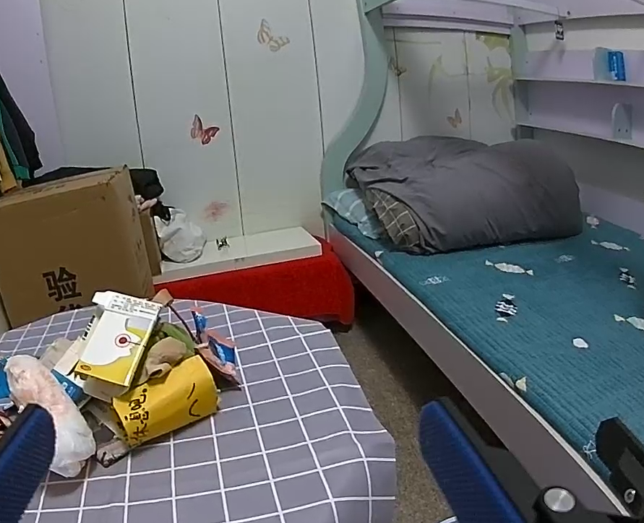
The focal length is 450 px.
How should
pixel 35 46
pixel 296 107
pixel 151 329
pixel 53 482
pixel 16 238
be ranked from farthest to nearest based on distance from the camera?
1. pixel 296 107
2. pixel 35 46
3. pixel 16 238
4. pixel 151 329
5. pixel 53 482

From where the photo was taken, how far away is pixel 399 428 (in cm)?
131.2

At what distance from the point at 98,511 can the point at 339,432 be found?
0.21 m

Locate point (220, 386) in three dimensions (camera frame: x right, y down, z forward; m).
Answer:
(-0.100, 0.126, 0.428)

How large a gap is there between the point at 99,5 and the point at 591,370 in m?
2.07

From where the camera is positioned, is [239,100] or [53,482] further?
[239,100]

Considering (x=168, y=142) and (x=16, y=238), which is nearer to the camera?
(x=16, y=238)

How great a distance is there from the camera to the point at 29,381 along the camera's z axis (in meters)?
0.30

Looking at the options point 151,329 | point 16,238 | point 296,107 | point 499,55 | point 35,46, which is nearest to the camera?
point 151,329

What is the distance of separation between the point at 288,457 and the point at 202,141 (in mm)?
1677

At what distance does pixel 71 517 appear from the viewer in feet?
0.84

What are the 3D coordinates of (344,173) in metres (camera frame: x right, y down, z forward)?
(0.108, -0.394, 1.986)

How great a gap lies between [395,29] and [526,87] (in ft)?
2.61

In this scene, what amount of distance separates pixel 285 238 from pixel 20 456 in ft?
5.97

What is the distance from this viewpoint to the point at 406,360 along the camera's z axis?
166.2 cm

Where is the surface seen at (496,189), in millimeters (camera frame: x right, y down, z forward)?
(633, -255, 1495)

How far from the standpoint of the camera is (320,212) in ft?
6.72

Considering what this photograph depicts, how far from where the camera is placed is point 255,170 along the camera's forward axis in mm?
1904

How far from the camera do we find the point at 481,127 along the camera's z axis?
7.015 feet

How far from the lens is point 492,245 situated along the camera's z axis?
1.54 meters

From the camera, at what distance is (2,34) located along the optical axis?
1289mm

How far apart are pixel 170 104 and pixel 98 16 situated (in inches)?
20.12

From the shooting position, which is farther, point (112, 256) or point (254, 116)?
point (254, 116)
